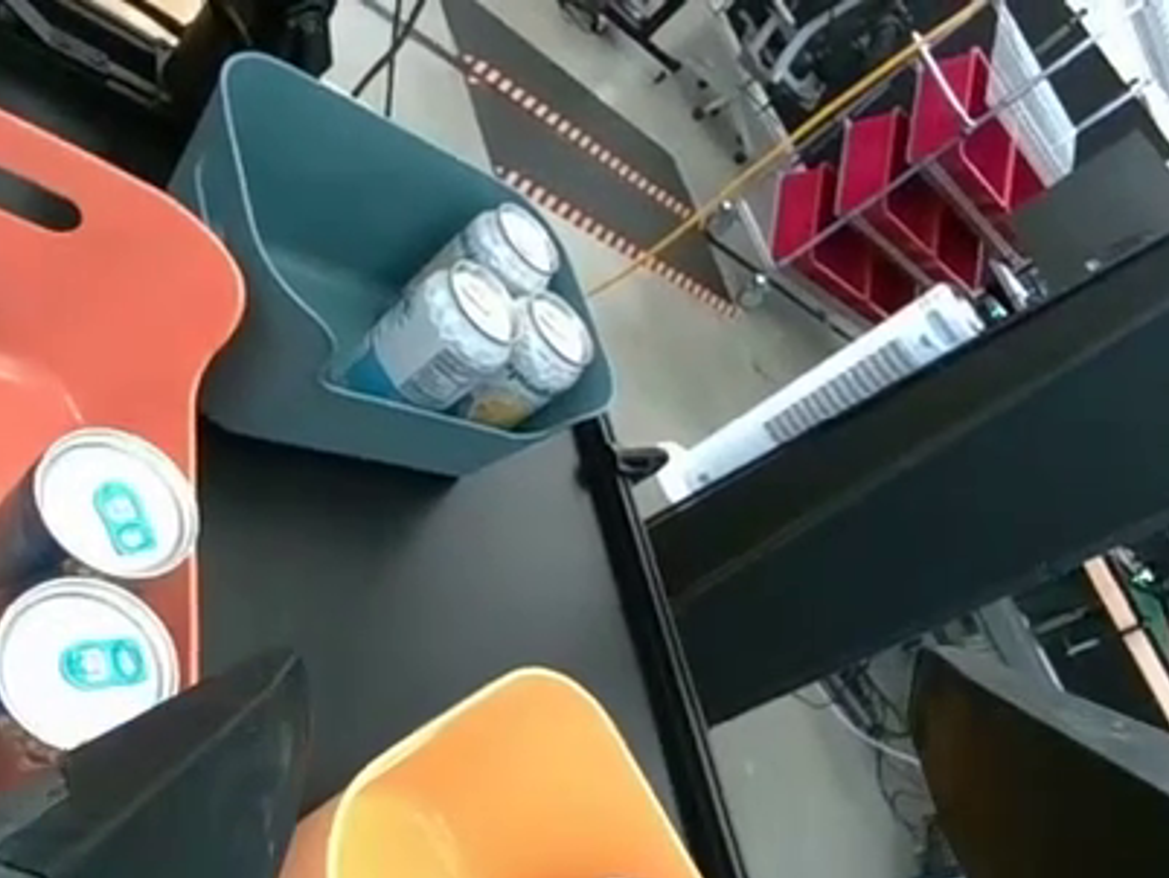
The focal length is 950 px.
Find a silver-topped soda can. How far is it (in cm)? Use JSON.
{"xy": [437, 347], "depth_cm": 52.6}
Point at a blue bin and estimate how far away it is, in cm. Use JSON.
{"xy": [335, 202], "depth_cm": 60.2}
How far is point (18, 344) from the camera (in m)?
0.424
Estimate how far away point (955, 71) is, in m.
3.708
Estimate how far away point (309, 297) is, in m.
0.633
